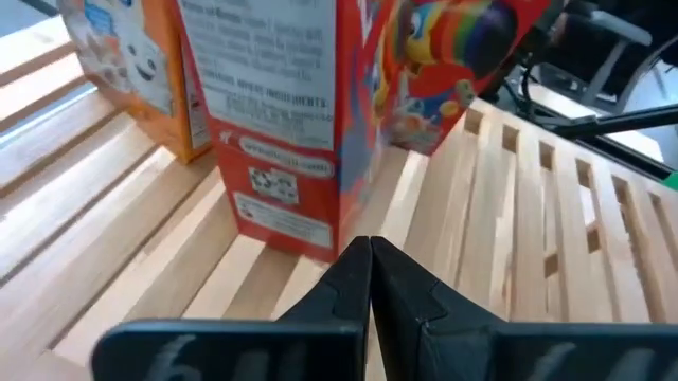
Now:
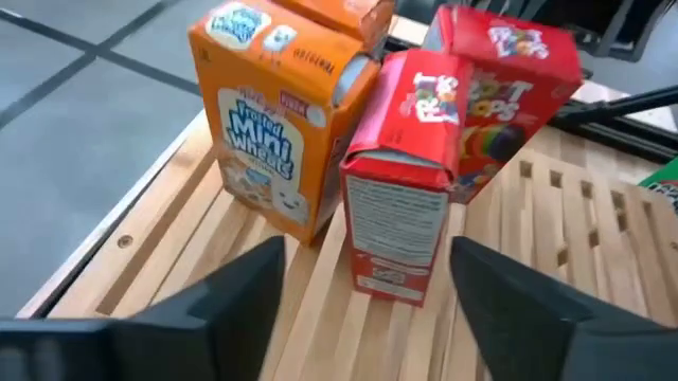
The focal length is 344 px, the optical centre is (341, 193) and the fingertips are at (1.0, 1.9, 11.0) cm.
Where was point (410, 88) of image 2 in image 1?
out of view
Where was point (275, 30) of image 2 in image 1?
out of view
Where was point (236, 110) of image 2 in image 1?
out of view
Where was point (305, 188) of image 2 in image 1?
[151, 21]
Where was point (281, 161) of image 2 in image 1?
out of view
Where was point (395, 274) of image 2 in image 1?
[283, 180]
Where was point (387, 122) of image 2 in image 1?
out of view
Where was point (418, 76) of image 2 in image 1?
out of view
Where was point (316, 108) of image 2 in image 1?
out of view
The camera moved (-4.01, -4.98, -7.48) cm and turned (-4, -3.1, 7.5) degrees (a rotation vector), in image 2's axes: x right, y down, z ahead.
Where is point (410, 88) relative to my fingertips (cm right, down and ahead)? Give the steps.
In image 1: out of view, so can't triangulate
Depth by eye ≈ 13.5 cm
Right of the camera = (x - centre x) × depth / focal length = (410 - 341) × 13.5 / 344 = 2.7 cm
Down from the camera = (y - centre y) × depth / focal length = (88 - 193) × 13.5 / 344 = -4.1 cm
Offset = (right, down, depth) - fingertips = (2.7, -4.1, 13.5) - (1.0, 1.9, 11.0) = (1.7, -6.0, 2.5) cm
Between the fingers? no
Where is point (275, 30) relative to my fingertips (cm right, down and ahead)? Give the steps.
In image 1: out of view, so can't triangulate
Depth by eye ≈ 13.6 cm
Right of the camera = (x - centre x) × depth / focal length = (275 - 341) × 13.6 / 344 = -2.6 cm
Down from the camera = (y - centre y) × depth / focal length = (30 - 193) × 13.6 / 344 = -6.4 cm
Offset = (right, down, depth) - fingertips = (-2.6, -6.4, 13.6) - (1.0, 1.9, 11.0) = (-3.6, -8.3, 2.6) cm
Between the fingers? no
